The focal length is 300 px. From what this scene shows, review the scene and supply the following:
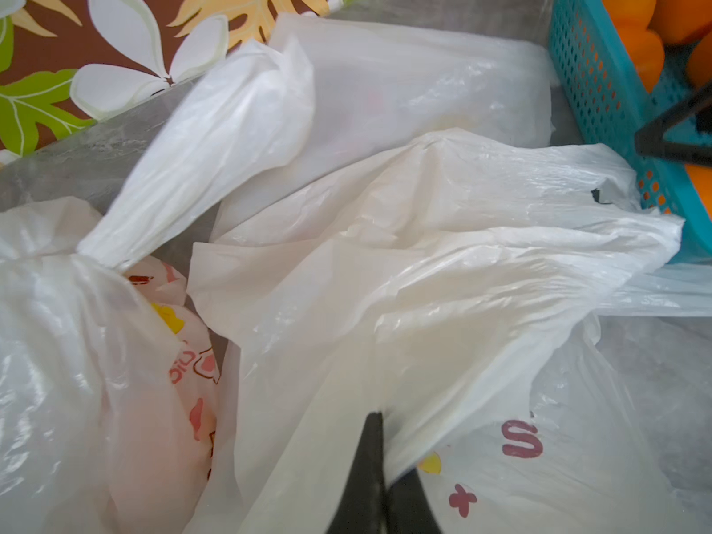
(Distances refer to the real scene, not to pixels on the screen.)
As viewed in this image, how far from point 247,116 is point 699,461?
1.265 feet

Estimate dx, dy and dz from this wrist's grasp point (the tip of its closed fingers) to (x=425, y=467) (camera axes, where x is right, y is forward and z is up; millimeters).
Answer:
(35, 86, -66)

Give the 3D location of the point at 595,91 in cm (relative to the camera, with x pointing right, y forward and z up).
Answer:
(22.6, 26.1, 15.6)

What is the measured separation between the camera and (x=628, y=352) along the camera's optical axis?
0.24 metres

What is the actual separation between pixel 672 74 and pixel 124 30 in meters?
0.65

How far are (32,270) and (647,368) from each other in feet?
1.32

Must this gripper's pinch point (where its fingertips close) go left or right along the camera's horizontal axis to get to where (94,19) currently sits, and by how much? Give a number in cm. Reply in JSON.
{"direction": "left", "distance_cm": 31.0}

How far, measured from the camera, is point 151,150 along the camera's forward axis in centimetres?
14.6

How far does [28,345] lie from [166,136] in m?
0.10

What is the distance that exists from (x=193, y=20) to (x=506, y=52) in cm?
40.1

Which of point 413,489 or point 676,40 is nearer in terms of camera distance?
point 413,489

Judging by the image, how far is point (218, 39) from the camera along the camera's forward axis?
1.429ft

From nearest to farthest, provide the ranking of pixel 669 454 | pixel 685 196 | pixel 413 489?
pixel 413 489 < pixel 685 196 < pixel 669 454

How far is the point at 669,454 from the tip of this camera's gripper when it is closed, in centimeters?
27.7

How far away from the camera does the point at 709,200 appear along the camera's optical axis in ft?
0.66

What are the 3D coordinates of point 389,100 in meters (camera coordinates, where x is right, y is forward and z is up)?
(0.039, 0.332, 0.176)

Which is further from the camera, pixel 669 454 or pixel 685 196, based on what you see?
pixel 669 454

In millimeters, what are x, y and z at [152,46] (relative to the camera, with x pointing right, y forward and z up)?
(-264, 414, 271)

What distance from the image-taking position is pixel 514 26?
0.37 m

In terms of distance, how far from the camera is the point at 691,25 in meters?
0.29

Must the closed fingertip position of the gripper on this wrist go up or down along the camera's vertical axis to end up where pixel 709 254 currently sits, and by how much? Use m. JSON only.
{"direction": "up", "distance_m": 0.057}

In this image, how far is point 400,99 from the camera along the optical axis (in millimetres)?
330

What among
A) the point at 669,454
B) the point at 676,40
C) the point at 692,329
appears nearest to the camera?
the point at 669,454

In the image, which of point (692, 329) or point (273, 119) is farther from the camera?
point (692, 329)

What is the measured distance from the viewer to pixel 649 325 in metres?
0.24

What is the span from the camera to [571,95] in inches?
11.96

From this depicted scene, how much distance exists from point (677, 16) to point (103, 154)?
687 millimetres
